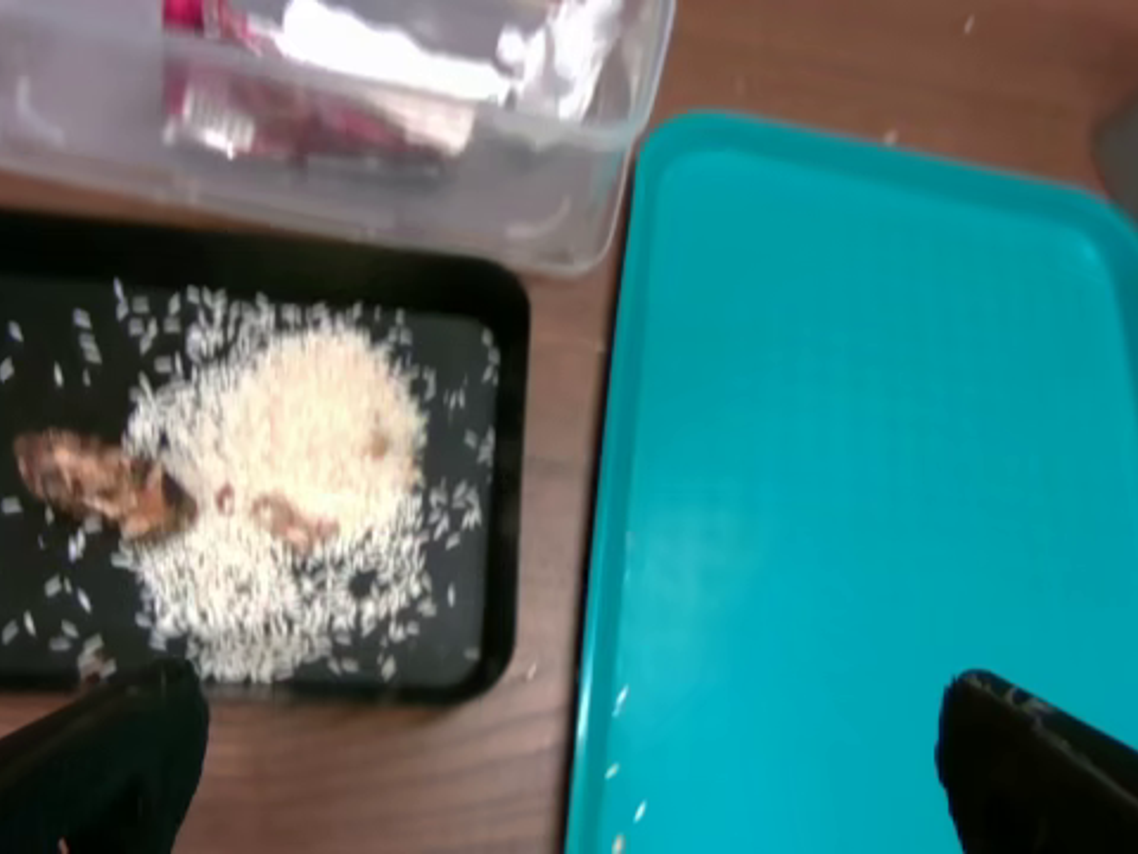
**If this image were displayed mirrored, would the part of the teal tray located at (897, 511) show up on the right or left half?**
left

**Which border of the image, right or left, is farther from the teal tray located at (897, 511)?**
left

